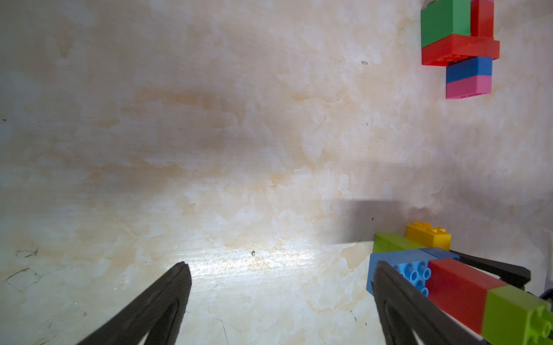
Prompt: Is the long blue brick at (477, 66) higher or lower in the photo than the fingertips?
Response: higher

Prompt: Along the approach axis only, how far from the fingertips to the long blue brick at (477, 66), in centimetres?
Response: about 18.3 centimetres

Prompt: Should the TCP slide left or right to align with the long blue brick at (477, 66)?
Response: right

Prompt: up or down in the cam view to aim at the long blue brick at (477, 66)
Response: up

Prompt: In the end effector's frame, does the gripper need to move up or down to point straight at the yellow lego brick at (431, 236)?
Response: down

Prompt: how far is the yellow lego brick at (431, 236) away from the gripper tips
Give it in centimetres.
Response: about 21.0 centimetres

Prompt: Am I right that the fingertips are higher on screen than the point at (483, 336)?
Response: yes

